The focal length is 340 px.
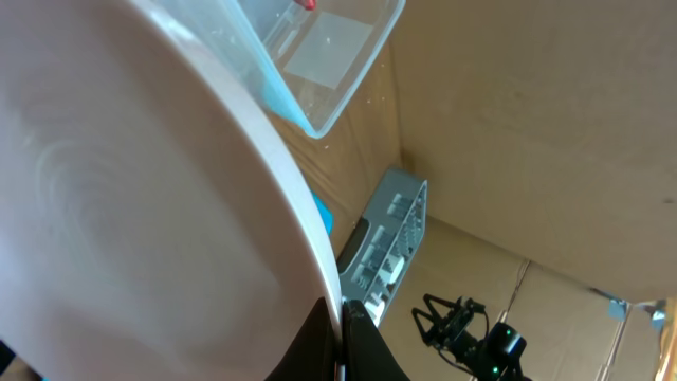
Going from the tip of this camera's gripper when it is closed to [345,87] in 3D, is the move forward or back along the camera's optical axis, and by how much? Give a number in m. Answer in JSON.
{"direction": "forward", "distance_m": 0.216}

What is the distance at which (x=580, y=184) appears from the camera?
688 millimetres

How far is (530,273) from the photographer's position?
1173 millimetres

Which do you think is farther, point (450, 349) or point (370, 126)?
point (450, 349)

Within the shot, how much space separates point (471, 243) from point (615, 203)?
592mm

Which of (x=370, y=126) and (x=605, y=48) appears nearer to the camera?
(x=605, y=48)

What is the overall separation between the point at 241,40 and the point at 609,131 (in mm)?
584

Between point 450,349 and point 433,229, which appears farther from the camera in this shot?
point 433,229

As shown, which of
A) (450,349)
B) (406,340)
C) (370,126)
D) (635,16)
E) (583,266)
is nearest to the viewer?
(635,16)

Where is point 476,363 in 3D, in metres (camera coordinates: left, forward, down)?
(-0.281, 0.708, 0.355)

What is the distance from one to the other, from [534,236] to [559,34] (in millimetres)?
722

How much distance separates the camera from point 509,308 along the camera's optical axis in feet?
3.817

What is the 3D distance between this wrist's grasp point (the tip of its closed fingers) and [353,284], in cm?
73.6

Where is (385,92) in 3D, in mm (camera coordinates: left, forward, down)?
(-82, 638, -185)

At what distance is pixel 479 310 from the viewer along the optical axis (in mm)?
775

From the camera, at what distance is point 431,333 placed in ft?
2.573

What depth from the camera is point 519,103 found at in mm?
581

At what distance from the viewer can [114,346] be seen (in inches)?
6.29

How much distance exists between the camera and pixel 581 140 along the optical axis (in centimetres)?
58.2

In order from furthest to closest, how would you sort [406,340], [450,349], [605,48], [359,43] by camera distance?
[406,340], [450,349], [605,48], [359,43]

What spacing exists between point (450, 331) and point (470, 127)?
0.433 metres

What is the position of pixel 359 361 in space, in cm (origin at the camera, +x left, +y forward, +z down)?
(-0.3, 6.0, 3.0)

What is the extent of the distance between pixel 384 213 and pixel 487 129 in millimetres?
305

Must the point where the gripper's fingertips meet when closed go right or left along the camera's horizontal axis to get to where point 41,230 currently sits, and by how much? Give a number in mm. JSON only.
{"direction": "left", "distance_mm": 123}

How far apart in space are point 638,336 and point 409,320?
696 millimetres

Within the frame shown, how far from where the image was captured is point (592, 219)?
0.773 m

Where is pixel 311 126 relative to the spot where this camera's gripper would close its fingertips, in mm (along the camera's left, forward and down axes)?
(23, 179, -86)
